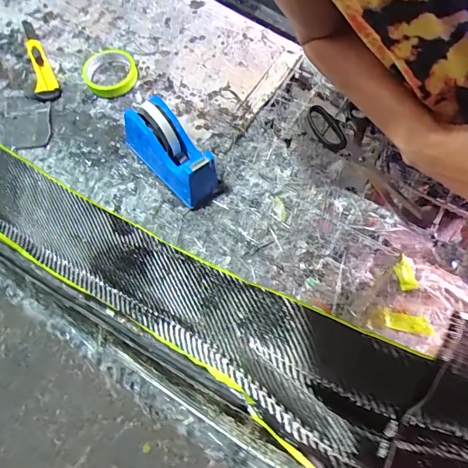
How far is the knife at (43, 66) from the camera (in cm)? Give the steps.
Edge pixels: (28, 21), (42, 101)
Physical size parallel to the image plane ~ 14.3 cm
Apparent size = sqrt((42 - 28)**2 + (101 - 21)**2) = 81 px
Focal length ~ 390 px
Distance from the camera = focal length * physical size / apparent size = 390 * 14.3 / 81 = 68.9 cm
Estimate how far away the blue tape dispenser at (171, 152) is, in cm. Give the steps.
Edge pixels: (128, 109), (210, 198)
Physical size parallel to the image plane ~ 17.6 cm
Apparent size = sqrt((210 - 128)**2 + (198 - 109)**2) = 121 px
Distance from the camera = focal length * physical size / apparent size = 390 * 17.6 / 121 = 56.7 cm
